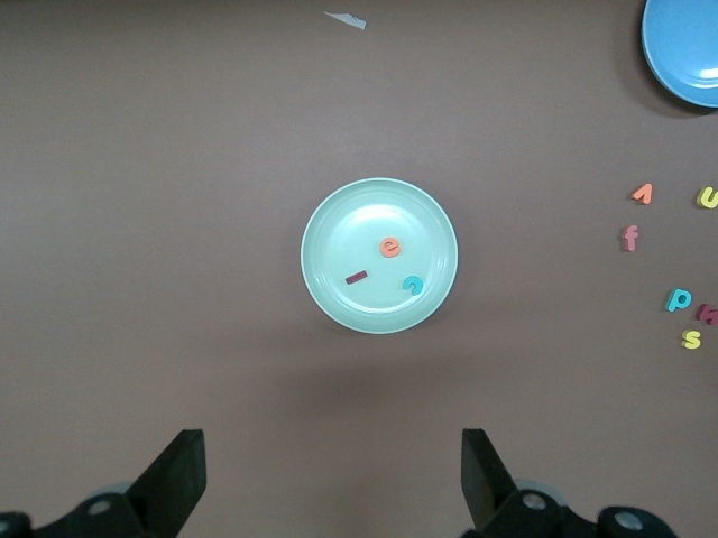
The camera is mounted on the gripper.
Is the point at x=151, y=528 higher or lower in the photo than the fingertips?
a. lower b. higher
a.
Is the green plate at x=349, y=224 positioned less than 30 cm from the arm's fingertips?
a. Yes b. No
b.
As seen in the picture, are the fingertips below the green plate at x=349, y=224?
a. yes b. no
a.
